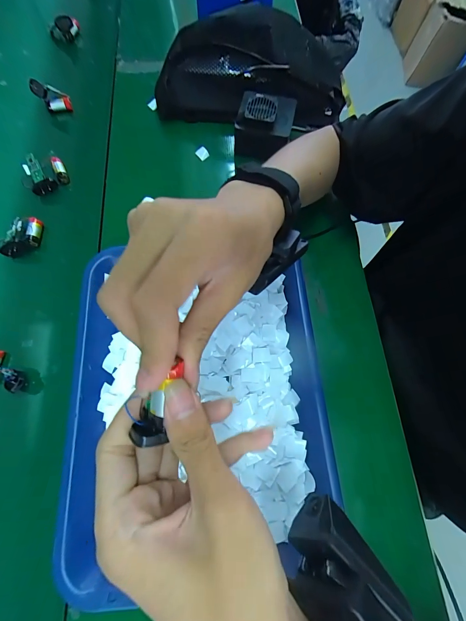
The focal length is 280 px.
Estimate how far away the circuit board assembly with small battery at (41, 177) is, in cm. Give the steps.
Edge pixels: (30, 153), (47, 195)
Actual size ≈ 6.4 cm
Apparent size = √((47 − 30)² + (195 − 153)²) = 45 px
Distance = focal length × actual size / apparent size = 280 × 6.4 / 45 = 39.8 cm
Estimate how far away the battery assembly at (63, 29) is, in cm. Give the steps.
Edge pixels: (50, 29), (80, 29)
Actual size ≈ 5.4 cm
Apparent size = 80 − 50 = 30 px
Distance = focal length × actual size / apparent size = 280 × 5.4 / 30 = 50.4 cm
